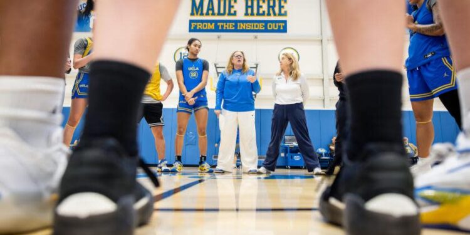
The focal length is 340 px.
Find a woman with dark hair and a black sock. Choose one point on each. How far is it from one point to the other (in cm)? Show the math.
Woman with dark hair: at (192, 103), depth ≈ 422.8 cm
Black sock: at (114, 103), depth ≈ 62.8 cm
Gap in the image plane ≈ 33.8 cm
Depth gap = 422.8 - 62.8 = 360.0 cm
Straight-line distance = sqrt(gap in the image plane^2 + depth gap^2) = sqrt(33.8^2 + 360.0^2) = 361.6 cm
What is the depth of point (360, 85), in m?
0.668
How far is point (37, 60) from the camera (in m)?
0.812
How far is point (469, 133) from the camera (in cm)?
76.8
